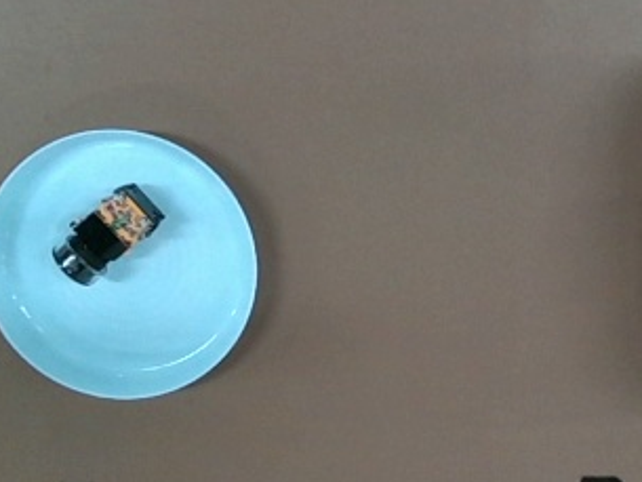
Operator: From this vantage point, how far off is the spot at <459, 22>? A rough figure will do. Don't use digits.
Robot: Fifty-two centimetres.
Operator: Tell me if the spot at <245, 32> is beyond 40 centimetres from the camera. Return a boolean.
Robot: True
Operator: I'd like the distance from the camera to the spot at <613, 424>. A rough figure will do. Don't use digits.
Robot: Fifty-seven centimetres.
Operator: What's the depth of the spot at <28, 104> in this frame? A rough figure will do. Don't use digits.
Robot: Fifty-six centimetres.
